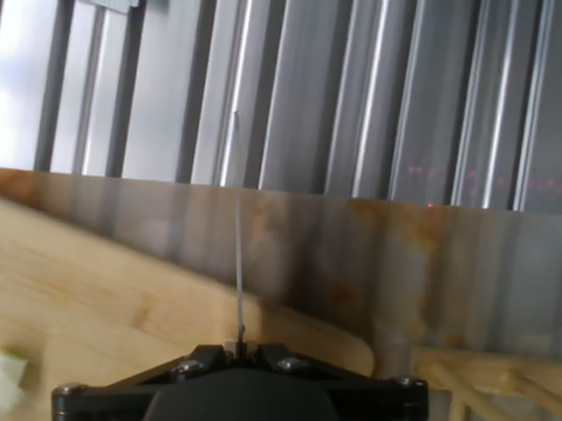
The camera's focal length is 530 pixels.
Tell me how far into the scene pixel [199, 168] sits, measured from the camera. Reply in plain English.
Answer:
30.8cm, roughly.
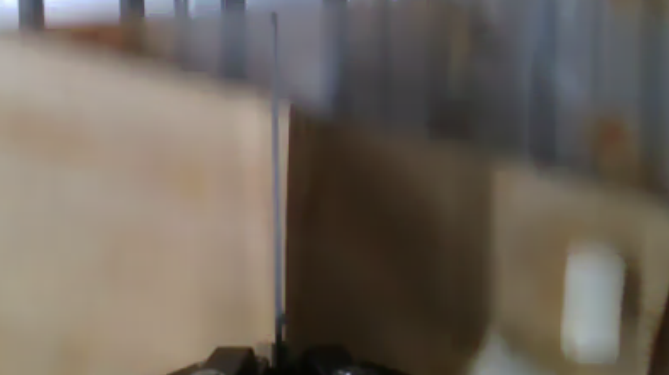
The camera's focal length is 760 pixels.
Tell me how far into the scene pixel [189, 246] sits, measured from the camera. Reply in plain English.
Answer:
28.1cm, roughly.
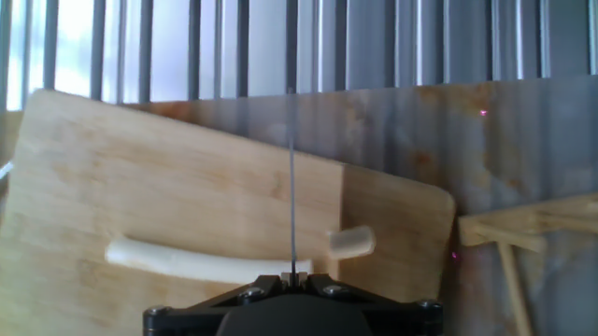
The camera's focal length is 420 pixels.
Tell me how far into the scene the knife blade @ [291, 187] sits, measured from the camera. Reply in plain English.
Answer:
31.5cm, roughly.
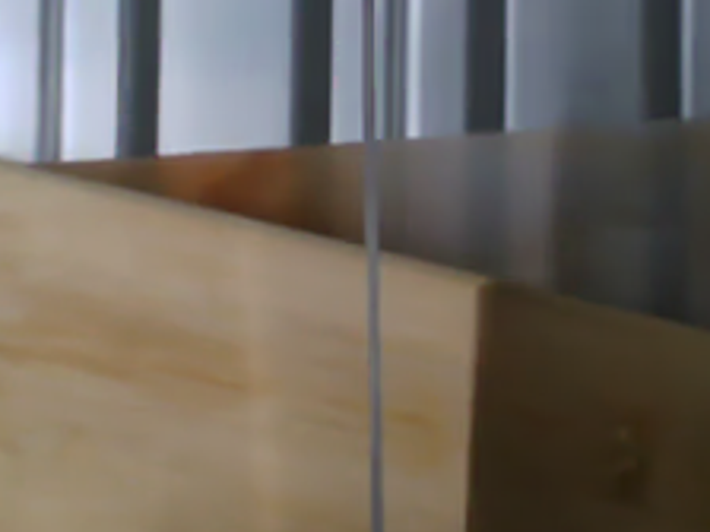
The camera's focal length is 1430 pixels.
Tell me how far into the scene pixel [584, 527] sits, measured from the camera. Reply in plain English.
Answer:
29.9cm, roughly.
